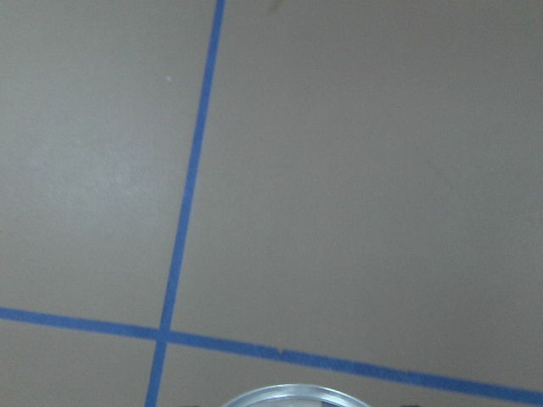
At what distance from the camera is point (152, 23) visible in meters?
0.433

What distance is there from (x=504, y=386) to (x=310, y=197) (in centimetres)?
21.3

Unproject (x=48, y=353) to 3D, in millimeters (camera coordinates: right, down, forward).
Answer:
(-200, 133, 352)

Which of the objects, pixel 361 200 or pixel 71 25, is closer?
pixel 361 200

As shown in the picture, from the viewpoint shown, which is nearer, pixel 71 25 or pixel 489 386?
pixel 489 386

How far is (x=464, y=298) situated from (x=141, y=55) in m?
0.395

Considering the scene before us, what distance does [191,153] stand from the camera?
0.386m

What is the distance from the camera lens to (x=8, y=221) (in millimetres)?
392

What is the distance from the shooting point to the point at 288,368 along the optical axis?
1.061 ft

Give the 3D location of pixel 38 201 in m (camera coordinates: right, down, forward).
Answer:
(-0.233, -0.004, 0.394)

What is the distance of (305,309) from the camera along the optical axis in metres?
0.334

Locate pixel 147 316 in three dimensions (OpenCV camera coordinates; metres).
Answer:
(-0.110, 0.099, 0.349)

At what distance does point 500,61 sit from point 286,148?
0.219 meters

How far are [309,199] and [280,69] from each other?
13.9 cm

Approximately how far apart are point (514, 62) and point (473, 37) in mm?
45

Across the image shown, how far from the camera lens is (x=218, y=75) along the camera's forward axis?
0.405 metres

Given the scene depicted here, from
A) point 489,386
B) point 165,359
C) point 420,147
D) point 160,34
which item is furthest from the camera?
point 160,34

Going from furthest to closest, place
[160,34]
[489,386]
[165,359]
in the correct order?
[160,34]
[165,359]
[489,386]

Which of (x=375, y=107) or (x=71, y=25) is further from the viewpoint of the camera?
(x=71, y=25)

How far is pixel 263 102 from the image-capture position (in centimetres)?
39.1

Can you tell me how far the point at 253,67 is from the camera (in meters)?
0.402

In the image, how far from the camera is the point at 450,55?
38.0cm

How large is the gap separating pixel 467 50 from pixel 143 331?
40.0cm
